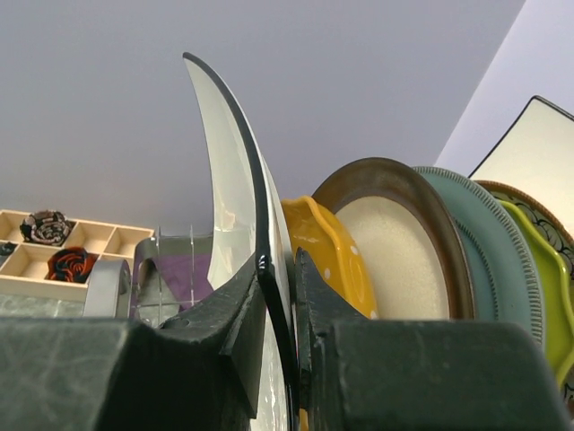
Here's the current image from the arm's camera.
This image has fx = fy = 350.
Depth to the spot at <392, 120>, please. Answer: 621 mm
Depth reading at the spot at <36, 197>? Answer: 737 mm
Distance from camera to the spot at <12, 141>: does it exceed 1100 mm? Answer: no
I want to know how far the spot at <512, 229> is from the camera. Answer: 204 mm
